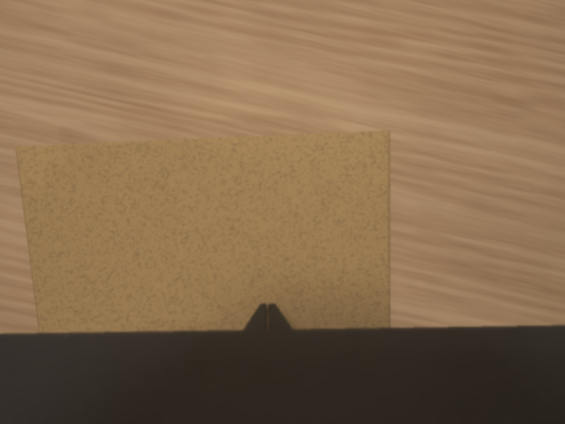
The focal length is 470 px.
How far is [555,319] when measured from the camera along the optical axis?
0.817ft

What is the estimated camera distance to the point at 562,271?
0.245 meters

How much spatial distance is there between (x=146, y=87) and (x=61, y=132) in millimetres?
47

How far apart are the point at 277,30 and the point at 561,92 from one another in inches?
5.46

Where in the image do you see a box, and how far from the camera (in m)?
(209, 232), 0.154 m

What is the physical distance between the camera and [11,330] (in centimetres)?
24.0

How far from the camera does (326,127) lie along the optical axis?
0.229 meters

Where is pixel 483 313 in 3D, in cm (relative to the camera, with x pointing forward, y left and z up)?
(24.7, -10.3, -5.2)

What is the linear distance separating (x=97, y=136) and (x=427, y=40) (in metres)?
0.163

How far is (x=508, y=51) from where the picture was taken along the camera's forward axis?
0.744 ft

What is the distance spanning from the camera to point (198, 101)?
225 mm

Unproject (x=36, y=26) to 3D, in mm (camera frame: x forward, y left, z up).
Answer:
(217, 115, 87)

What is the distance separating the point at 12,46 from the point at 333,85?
0.152m

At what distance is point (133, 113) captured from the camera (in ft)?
0.738

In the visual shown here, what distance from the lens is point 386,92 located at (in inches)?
8.97
